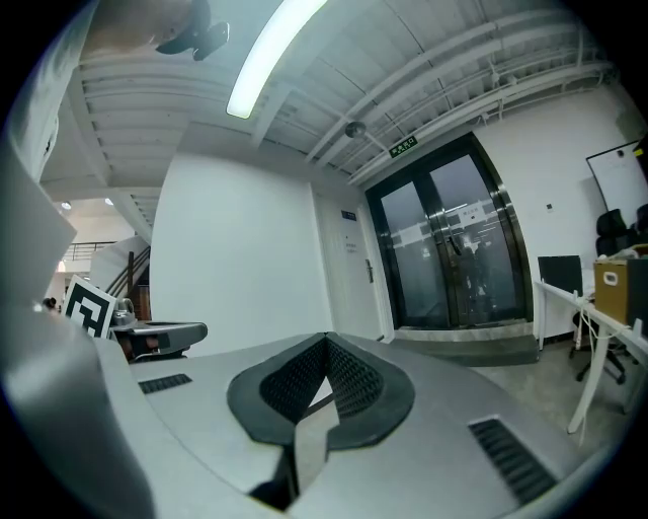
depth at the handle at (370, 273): 2.1 meters
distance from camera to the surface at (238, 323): 0.9 meters
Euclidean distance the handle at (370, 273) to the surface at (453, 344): 1.5 meters
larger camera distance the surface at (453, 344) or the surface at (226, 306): The surface at (453, 344)
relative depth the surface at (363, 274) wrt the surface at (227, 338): 1.2 meters
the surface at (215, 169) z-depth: 1.0 meters
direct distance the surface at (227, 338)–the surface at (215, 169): 1.3 meters
